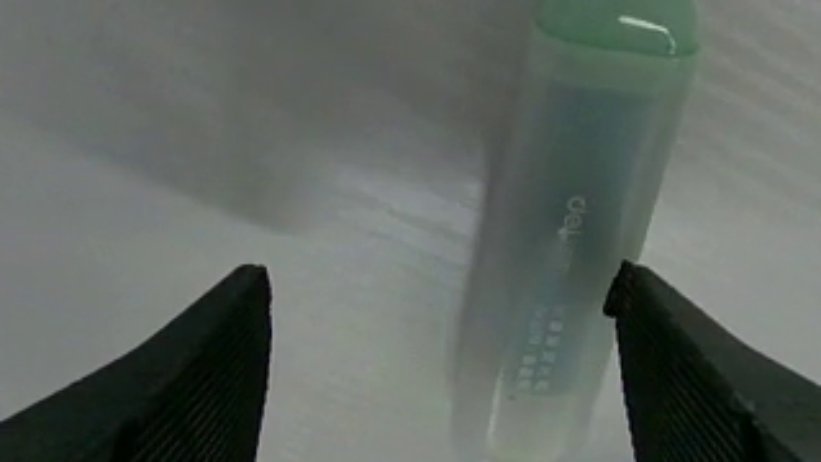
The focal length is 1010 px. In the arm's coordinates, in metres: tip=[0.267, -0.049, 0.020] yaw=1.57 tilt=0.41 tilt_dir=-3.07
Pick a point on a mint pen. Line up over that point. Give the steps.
Mint pen: pixel (573, 193)
Spot straight below the gripper: (442, 231)
Error right in the image ≈ 0.020 m
Error up in the image ≈ 0.010 m
Image right, in the arm's axes = (cos(yaw), sin(yaw)) = (cos(1.57), sin(1.57)) = (0.001, 1.000)
Image up, in the arm's axes = (-sin(yaw), cos(yaw)) = (-1.000, 0.001)
Move = error right · image right + error up · image up = 0.020 · (0.001, 1.000) + 0.010 · (-1.000, 0.001) = (-0.010, 0.020) m
New position = tip + move = (0.267, -0.049) + (-0.010, 0.020) = (0.257, -0.029) m
Length of the move = √((-0.010)² + 0.020²) = 0.022 m
Lined up already (within 0.02 m)? 0.022 ≥ 0.02, so no
